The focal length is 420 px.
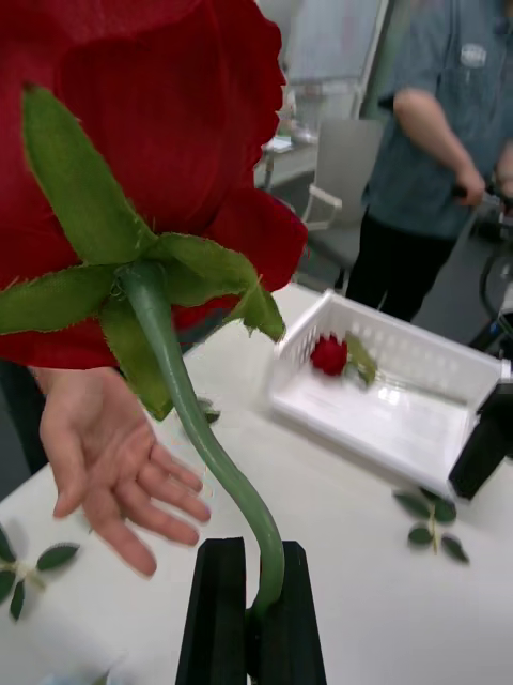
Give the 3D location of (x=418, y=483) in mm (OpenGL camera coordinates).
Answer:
(256, -220, -652)

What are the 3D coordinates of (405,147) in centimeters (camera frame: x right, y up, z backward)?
(40.5, 52.5, -111.6)

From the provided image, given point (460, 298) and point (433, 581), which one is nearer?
point (433, 581)

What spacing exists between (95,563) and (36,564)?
64 millimetres

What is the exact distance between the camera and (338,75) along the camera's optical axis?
3.93m

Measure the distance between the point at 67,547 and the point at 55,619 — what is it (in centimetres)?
7.1

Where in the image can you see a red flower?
(149, 140)

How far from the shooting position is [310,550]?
0.55 meters

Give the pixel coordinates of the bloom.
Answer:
(160, 128)

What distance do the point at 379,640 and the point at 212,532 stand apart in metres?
0.23

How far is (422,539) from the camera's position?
571mm

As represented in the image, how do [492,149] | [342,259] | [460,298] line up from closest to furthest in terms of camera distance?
[492,149] < [342,259] < [460,298]

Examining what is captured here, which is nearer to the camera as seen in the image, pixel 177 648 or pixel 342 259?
pixel 177 648

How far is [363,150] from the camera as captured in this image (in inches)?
75.07

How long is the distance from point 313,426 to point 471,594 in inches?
11.83

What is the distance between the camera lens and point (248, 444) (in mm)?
668

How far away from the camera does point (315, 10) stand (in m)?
3.24

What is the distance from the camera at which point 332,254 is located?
194.1 centimetres

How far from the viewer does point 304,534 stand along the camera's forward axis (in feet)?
1.84
